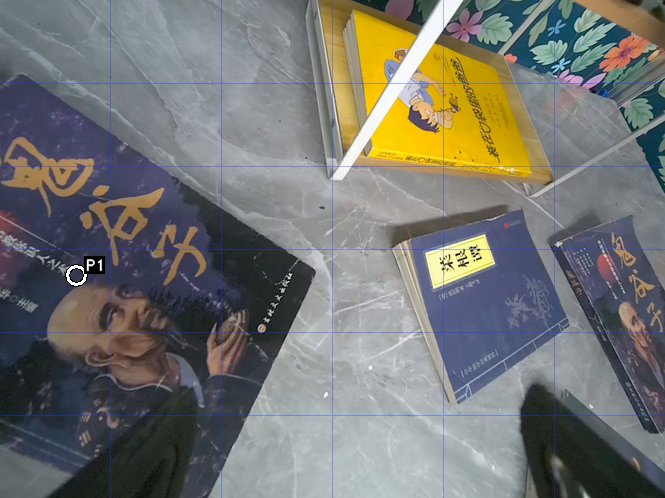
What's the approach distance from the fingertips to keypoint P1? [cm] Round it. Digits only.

9

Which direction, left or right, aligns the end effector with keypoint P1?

left

